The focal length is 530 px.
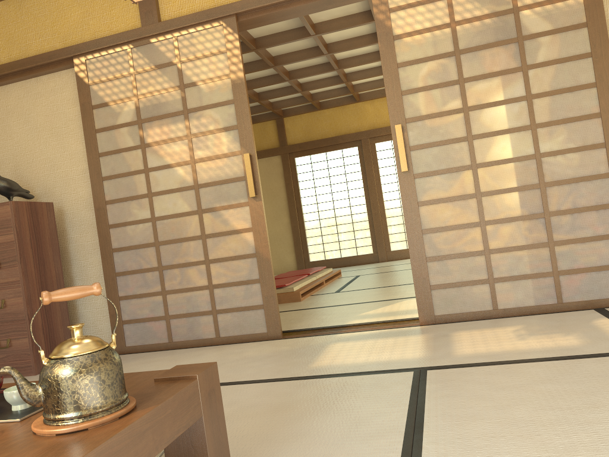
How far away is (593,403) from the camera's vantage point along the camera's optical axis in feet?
5.61

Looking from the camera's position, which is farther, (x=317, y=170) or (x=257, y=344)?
(x=317, y=170)

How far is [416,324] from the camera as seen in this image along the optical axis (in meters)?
3.43

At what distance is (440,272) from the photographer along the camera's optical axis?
11.0 feet

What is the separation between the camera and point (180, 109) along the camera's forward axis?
3780mm

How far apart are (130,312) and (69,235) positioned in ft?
2.71

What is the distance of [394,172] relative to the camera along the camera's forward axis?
9.37 meters

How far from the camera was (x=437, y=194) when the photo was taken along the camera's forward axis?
11.0ft

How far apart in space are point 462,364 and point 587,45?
210 cm

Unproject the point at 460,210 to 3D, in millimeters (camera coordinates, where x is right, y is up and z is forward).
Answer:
(981, 111, 3328)

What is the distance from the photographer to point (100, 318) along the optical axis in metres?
4.09

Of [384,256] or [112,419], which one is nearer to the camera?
[112,419]

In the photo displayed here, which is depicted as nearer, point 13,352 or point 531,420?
point 531,420

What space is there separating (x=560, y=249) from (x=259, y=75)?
5.42 m

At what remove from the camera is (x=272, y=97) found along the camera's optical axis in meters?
8.36

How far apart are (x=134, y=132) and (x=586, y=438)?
341 cm

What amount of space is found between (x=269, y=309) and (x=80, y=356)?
253 centimetres

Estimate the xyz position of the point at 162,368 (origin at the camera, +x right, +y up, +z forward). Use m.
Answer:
(-0.86, -0.85, 3.19)

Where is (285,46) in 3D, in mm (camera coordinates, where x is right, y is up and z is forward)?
(-241, 2262, 6566)

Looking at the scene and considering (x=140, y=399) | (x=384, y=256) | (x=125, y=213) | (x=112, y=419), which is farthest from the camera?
(x=384, y=256)

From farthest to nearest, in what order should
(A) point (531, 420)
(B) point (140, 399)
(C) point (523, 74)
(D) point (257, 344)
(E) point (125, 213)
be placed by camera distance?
1. (E) point (125, 213)
2. (D) point (257, 344)
3. (C) point (523, 74)
4. (A) point (531, 420)
5. (B) point (140, 399)

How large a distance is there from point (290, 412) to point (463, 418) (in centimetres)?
67

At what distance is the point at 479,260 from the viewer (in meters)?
3.30
